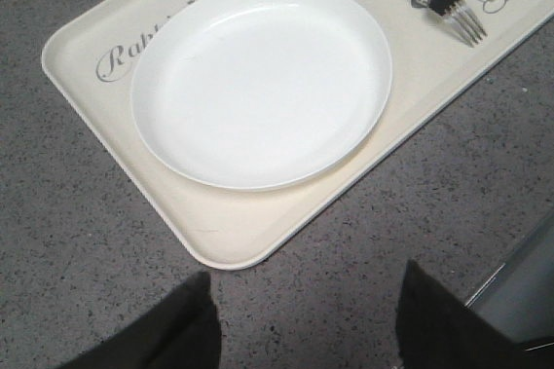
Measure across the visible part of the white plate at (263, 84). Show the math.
Actual size ≈ 18.2 cm
Opposite edges: (131, 87), (389, 87)
Apparent size = 389 - 131 = 258 px
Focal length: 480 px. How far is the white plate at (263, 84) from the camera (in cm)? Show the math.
Distance from the camera = focal length · actual size / apparent size = 480 · 18.2 / 258 = 33.9 cm
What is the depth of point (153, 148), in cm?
31.7
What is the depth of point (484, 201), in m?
0.295
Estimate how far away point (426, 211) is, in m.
0.296
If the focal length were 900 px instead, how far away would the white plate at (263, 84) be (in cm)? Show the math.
Distance from the camera = focal length · actual size / apparent size = 900 · 18.2 / 258 = 63.5 cm
